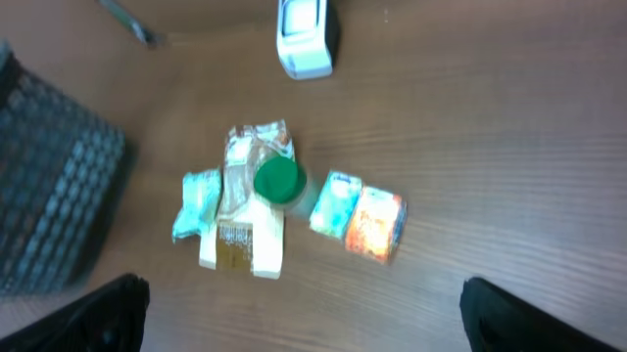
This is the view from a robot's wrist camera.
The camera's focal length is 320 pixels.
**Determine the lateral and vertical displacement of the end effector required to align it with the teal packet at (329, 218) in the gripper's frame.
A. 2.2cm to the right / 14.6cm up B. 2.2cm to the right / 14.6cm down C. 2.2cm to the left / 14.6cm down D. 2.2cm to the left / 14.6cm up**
B. 2.2cm to the right / 14.6cm down

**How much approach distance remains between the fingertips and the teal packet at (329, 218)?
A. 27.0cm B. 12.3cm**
A. 27.0cm

